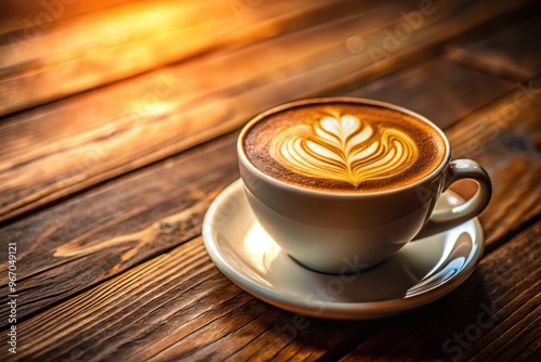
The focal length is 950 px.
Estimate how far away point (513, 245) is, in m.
0.53
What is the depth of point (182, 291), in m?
0.49
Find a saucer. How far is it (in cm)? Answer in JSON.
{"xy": [328, 289], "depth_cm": 48.6}
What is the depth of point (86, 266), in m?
0.50
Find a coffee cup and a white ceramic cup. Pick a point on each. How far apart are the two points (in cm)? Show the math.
Coffee cup: pixel (350, 180), depth ≈ 47.6 cm
White ceramic cup: pixel (356, 215), depth ≈ 46.1 cm
Difference across the image ≈ 1.7 cm
Depth difference = 47.6 − 46.1 = 1.5 cm
Straight-line distance = √(difference across the image² + depth difference²) = √(1.7² + 1.5²) = 2.3 cm
